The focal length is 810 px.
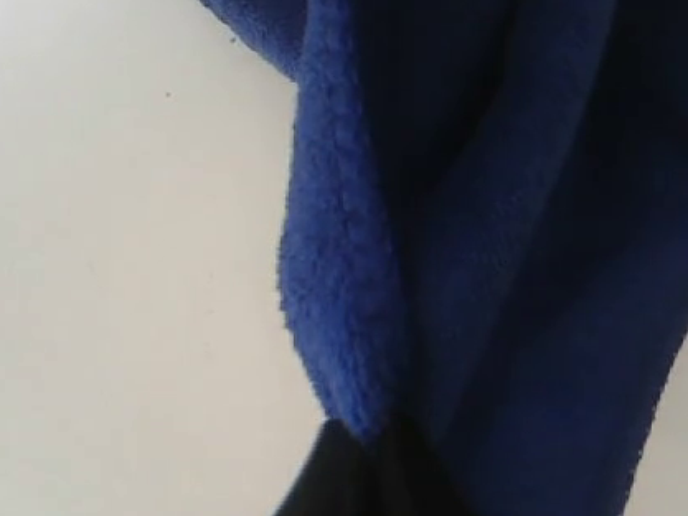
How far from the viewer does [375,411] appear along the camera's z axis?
0.109 metres

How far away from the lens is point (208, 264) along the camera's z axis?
25.0cm

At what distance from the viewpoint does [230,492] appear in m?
0.302

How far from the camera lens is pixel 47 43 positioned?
9.10 inches

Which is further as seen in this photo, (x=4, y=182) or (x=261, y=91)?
(x=4, y=182)

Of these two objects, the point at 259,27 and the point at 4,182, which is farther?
the point at 4,182

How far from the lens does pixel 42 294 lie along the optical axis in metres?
0.288

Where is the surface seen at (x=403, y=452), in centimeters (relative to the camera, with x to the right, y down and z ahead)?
(0.8, 2.5, 10.2)

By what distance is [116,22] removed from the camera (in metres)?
0.218

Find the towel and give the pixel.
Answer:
(525, 234)

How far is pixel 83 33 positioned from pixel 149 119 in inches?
1.10

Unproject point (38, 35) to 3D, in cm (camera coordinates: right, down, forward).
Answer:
(-8.5, -6.2, 23.1)

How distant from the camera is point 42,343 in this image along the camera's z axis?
0.991 ft

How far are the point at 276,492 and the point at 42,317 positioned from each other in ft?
0.344

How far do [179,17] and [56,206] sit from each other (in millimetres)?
86

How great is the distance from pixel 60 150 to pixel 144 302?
2.16 inches

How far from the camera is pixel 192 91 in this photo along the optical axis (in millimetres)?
220

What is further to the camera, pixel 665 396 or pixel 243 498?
pixel 243 498
